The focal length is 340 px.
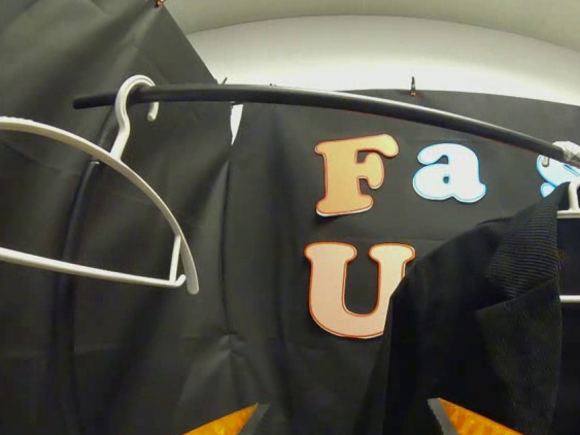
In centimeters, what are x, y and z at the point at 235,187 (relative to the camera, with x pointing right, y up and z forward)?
(-18.4, 11.7, 109.3)

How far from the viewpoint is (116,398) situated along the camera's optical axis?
1.873 feet

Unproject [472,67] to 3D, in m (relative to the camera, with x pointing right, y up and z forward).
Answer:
(0.795, 0.836, 1.225)

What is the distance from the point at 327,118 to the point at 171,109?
0.54 meters

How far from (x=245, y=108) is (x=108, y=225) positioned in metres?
0.78

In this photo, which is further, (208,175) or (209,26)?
(209,26)

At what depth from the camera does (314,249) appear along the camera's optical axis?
96.8 centimetres

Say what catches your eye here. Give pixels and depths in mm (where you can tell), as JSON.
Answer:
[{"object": "black rail", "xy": [330, 100], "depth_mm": 265}, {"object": "empty white hanger", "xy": [31, 191]}, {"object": "black jacket", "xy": [515, 366]}]

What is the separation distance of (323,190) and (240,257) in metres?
0.35

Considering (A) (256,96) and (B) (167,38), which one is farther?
(B) (167,38)

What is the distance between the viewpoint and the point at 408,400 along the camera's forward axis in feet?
1.06

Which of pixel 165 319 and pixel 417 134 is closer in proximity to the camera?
pixel 165 319

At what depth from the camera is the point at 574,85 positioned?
0.99m

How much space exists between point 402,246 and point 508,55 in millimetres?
1346

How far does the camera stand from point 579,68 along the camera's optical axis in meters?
1.01

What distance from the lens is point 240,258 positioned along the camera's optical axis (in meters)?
1.01

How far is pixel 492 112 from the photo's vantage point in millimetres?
920

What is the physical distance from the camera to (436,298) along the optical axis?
1.084ft
